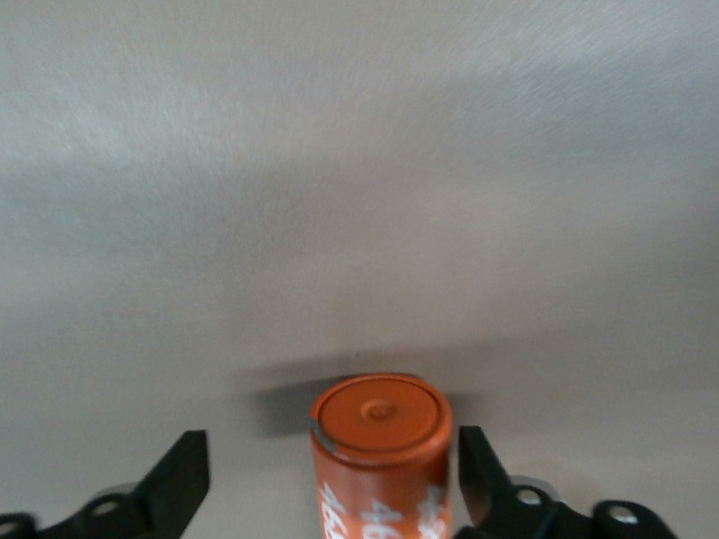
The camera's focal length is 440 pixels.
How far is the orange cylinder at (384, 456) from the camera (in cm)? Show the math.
Physical size: about 4.0 cm
Edges: (314, 456), (447, 456)
Apparent size = 447 - 314 = 133 px
Distance = focal length * physical size / apparent size = 440 * 4.0 / 133 = 13.2 cm
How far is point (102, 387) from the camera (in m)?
0.16
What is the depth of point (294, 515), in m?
0.18
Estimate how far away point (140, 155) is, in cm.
13.5
